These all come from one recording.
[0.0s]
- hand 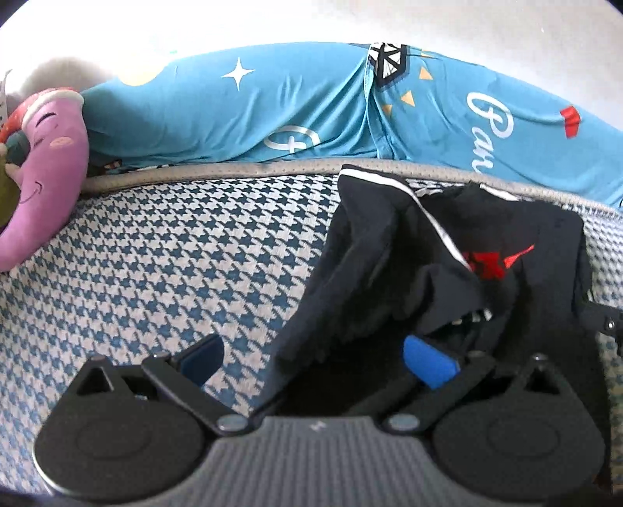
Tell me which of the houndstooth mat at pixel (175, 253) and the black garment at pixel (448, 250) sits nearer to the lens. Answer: black garment
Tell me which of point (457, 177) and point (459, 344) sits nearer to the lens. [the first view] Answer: point (459, 344)
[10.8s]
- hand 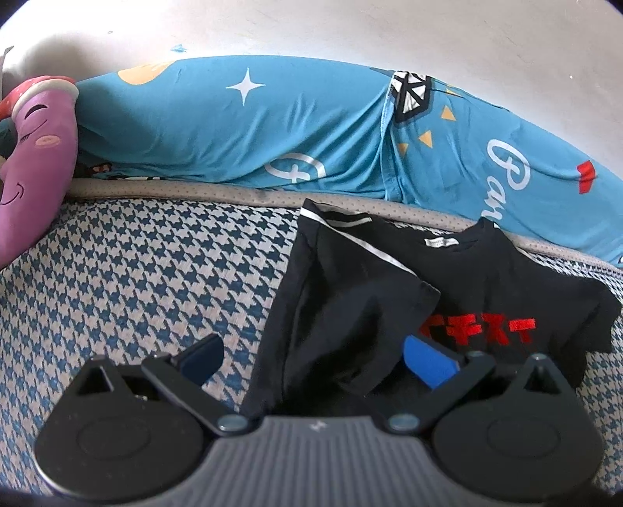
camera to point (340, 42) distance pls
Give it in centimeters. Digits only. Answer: 32.0
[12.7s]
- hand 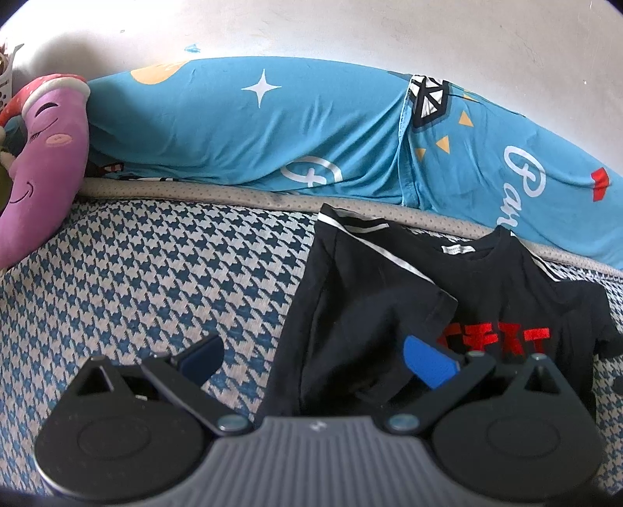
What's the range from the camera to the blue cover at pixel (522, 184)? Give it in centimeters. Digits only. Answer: 31.3
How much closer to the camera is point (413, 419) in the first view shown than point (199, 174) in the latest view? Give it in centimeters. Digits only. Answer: 29.5
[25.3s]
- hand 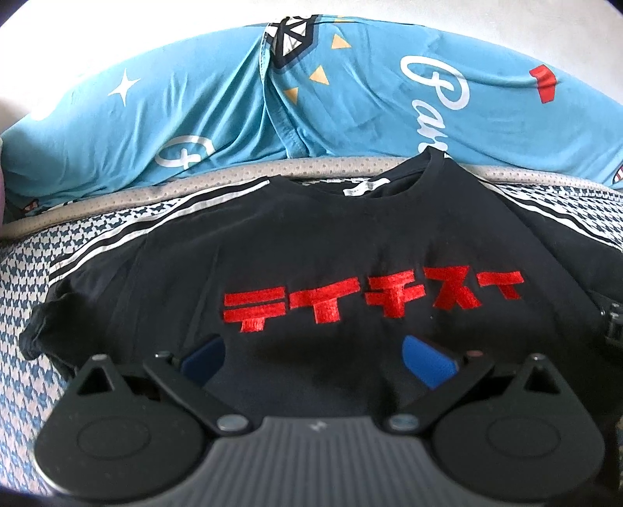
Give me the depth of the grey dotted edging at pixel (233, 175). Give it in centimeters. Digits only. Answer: 28.3
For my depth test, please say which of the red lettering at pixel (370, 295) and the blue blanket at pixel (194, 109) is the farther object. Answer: blue blanket
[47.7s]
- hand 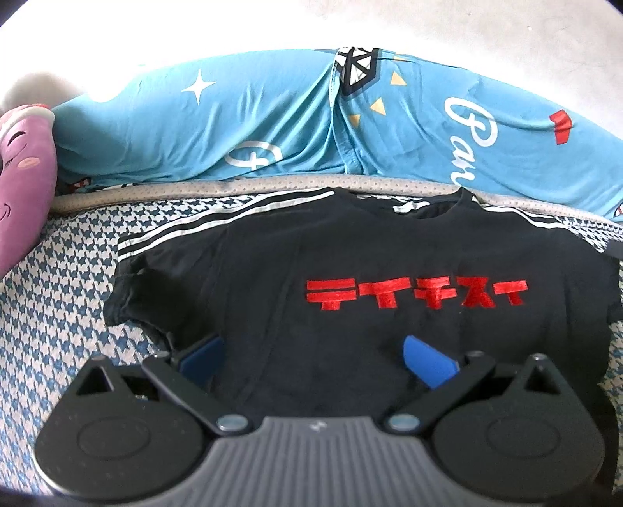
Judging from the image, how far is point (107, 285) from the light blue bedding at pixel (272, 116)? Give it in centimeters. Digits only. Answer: 27.5
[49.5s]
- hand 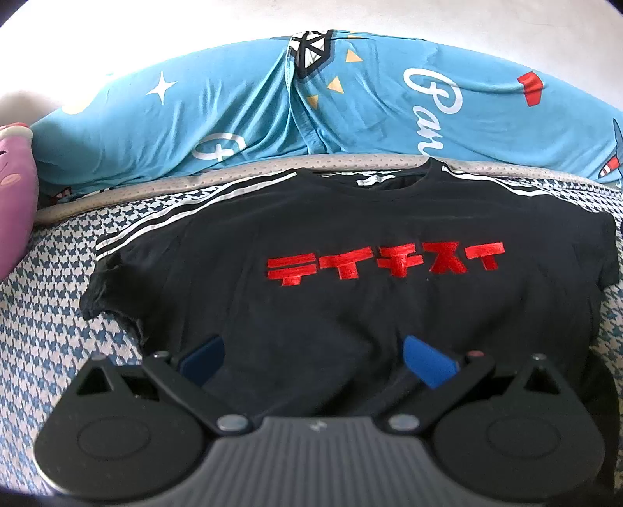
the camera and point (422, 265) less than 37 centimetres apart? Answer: yes
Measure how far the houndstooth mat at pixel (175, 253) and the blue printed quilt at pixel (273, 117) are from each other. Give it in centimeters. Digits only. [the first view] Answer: 22.2
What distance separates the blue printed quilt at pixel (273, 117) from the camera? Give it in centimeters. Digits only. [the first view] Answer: 35.3
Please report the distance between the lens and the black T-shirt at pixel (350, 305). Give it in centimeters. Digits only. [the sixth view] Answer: 21.7
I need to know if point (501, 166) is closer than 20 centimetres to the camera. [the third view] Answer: no
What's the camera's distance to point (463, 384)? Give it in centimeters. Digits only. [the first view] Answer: 7.4
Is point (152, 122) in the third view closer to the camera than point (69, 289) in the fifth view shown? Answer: no
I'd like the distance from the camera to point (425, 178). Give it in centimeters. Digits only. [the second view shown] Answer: 34.3
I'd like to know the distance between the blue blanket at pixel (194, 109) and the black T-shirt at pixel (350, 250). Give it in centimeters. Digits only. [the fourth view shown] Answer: 23.1
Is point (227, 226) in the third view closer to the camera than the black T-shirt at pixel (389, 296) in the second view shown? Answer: no
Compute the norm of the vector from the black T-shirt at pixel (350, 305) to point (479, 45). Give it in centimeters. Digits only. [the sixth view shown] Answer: 47.1
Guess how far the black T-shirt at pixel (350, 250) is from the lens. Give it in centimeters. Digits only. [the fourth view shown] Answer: 20.2
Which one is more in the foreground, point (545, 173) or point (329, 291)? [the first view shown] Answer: point (329, 291)
